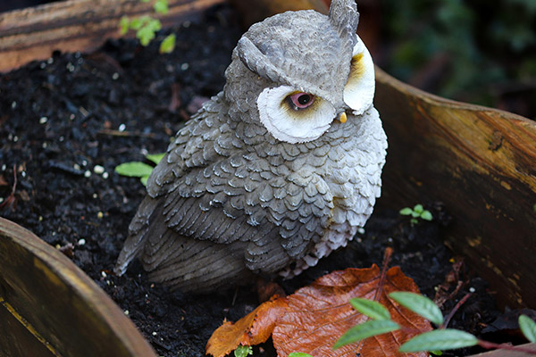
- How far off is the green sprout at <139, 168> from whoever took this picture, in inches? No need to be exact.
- About 29 inches from the camera.
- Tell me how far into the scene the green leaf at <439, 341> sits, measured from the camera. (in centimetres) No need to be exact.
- About 46 centimetres from the camera.
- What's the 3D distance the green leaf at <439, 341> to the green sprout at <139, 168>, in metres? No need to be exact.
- Looks like 0.36 metres.
